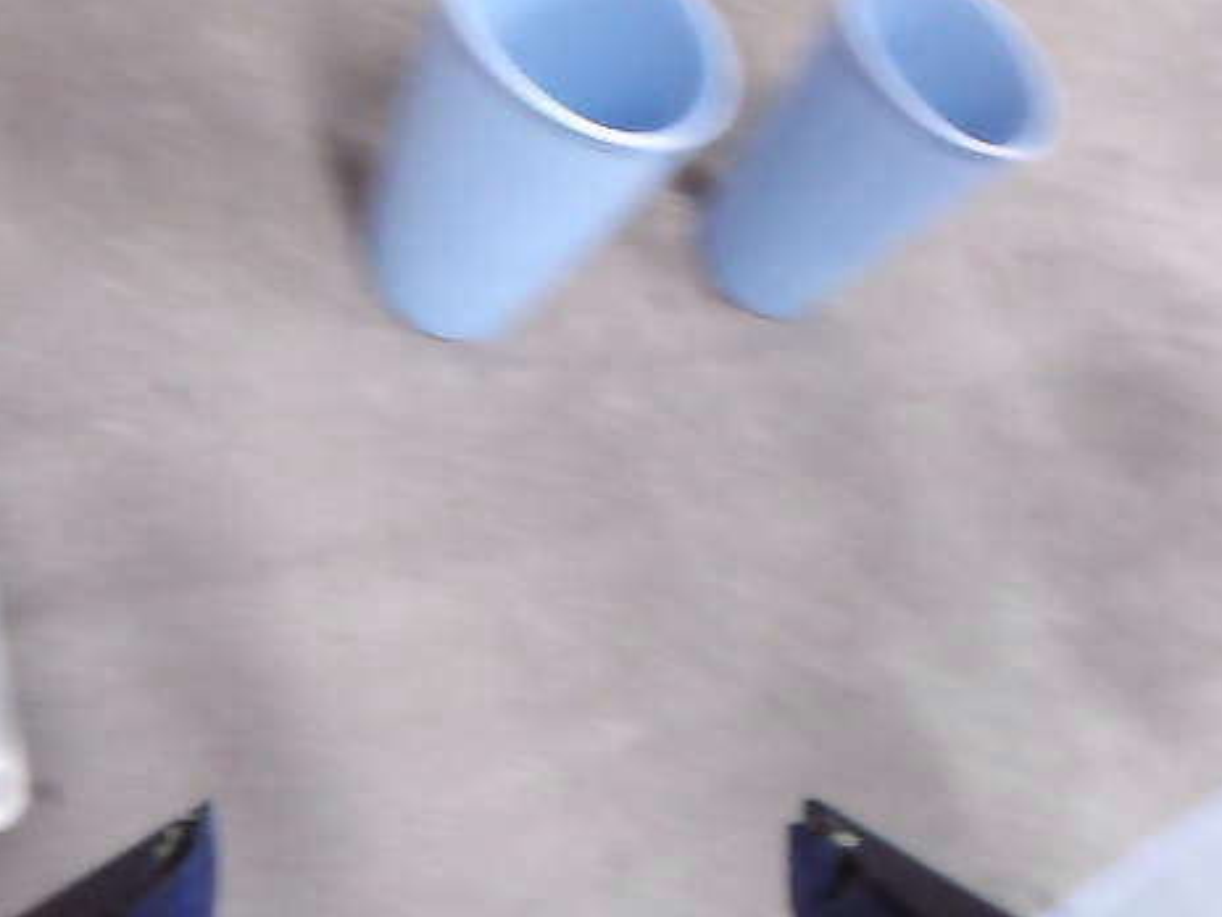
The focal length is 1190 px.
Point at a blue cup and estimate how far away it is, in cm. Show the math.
Pixel: (493, 169)
Endpoints: (430, 25), (616, 226)
Size in pixels = √((616 − 430)² + (226 − 25)²) = 274 px
True size ≈ 7.4 cm
Depth = focal length × true size ÷ size in pixels = 1190 × 7.4 ÷ 274 = 32.1 cm
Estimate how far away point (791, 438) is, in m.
0.447
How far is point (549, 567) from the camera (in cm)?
37.7
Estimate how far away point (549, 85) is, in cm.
37.3
